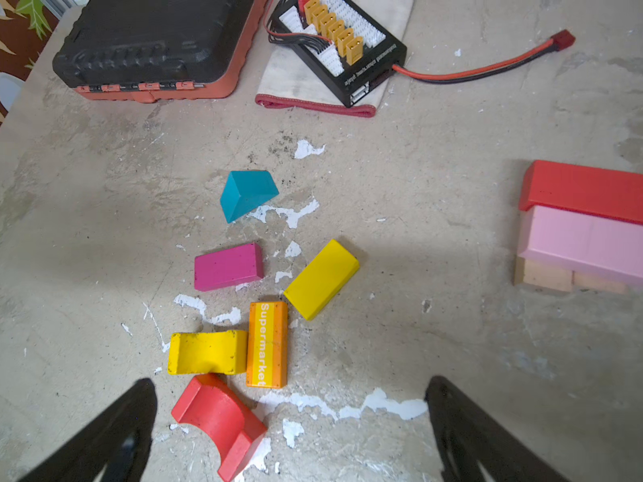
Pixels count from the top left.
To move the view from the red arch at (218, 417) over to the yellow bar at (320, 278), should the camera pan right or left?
right

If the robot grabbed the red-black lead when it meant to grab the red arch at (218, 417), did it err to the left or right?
right

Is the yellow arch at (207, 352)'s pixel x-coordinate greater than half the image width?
no

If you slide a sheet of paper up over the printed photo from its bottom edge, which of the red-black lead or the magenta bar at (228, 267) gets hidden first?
the magenta bar

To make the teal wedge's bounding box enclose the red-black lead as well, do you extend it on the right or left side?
right

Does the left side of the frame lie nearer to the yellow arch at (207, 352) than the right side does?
yes

